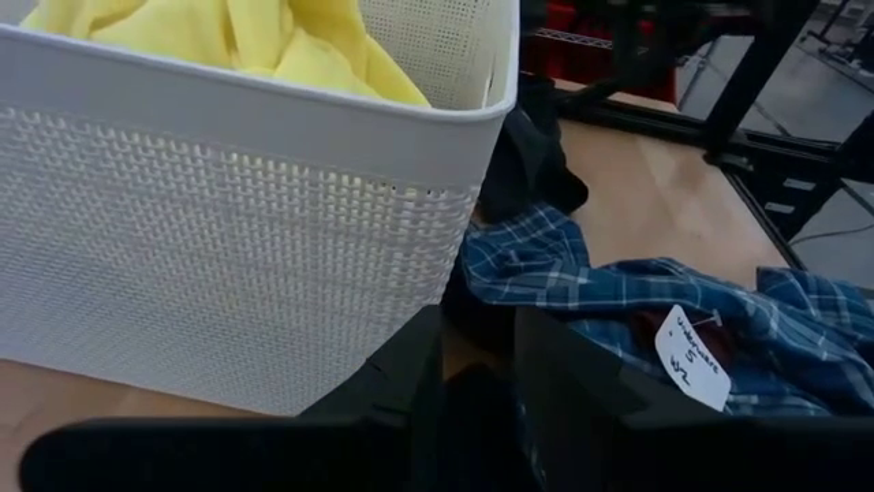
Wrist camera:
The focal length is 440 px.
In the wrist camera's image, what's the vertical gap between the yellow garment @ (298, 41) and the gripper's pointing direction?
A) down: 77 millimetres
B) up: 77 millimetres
B
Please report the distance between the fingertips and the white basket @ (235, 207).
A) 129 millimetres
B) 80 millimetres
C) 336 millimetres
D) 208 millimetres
B
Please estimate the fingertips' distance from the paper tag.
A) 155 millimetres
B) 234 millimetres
A
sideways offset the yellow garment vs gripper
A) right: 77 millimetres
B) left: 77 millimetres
B
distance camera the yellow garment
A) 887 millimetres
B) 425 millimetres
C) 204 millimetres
C
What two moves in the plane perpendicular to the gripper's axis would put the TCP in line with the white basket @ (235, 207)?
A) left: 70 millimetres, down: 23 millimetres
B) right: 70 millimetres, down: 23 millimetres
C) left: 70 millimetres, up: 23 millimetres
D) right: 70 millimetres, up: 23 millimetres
C
